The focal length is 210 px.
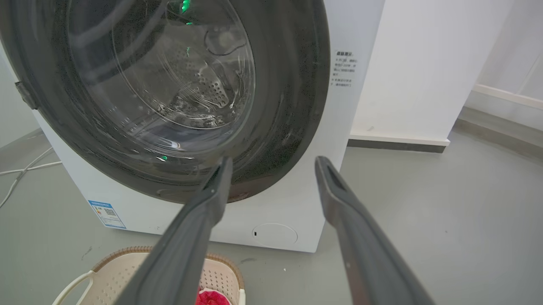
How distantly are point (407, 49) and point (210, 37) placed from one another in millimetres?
791

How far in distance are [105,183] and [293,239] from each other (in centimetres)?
48.5

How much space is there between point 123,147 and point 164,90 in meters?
0.138

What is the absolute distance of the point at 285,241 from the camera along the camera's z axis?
54.8 cm

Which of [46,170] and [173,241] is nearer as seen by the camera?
[173,241]

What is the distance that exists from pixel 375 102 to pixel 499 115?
35.35 inches

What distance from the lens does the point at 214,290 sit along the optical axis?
1.514 ft

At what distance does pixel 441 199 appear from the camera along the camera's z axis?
2.461 ft

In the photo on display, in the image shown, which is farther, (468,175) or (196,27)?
(468,175)

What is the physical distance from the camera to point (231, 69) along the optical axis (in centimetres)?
34.6

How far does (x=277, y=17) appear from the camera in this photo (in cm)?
24.2

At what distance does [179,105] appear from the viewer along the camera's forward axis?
0.411 metres

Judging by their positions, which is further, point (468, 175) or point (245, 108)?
point (468, 175)

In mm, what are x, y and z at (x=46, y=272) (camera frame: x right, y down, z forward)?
(-600, 329, 530)

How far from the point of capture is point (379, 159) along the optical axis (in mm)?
964

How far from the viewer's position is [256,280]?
52.8 centimetres

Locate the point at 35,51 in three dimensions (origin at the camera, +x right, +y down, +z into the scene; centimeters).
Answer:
(-37.2, -15.8, 31.3)

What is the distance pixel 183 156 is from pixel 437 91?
1.001 metres

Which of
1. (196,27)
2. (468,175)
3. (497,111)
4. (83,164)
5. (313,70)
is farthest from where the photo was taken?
(497,111)

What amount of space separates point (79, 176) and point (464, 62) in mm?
1311

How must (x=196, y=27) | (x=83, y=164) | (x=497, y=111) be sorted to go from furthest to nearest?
(x=497, y=111) → (x=83, y=164) → (x=196, y=27)

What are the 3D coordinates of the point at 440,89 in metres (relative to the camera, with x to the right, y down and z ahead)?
(0.702, -0.255, 0.846)

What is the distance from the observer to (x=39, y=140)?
107.8 centimetres
